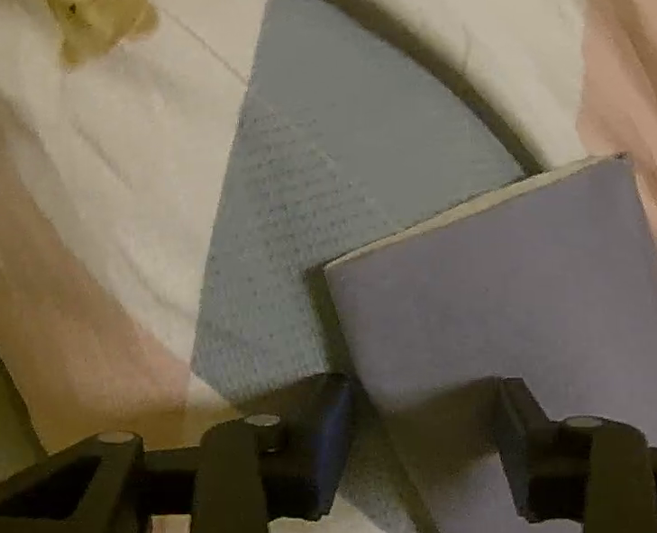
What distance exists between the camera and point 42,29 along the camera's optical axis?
0.161 metres

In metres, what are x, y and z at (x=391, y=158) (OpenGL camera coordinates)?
(0.016, 0.028, -0.173)

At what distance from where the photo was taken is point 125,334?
0.155 m

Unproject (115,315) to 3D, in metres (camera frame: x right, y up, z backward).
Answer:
(-0.051, -0.012, -0.155)

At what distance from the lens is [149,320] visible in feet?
0.505

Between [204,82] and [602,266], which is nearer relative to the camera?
[204,82]

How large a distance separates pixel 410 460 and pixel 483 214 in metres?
0.066

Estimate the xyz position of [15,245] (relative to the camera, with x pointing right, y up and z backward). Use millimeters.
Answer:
(-84, 5, -167)

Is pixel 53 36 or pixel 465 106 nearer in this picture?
pixel 53 36

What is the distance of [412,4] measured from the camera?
0.178 m

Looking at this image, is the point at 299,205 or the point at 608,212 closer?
the point at 299,205

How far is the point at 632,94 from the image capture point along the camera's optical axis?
20.6 centimetres

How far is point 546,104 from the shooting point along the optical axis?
192mm

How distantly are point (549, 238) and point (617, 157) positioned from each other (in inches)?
1.66

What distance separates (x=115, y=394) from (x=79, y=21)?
0.095 meters

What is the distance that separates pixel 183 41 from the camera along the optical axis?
0.161m

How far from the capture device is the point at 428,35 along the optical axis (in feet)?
0.587

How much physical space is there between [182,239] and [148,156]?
0.022 metres

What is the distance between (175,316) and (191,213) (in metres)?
0.024

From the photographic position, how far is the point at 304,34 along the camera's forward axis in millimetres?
172

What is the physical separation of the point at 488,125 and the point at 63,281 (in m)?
0.124
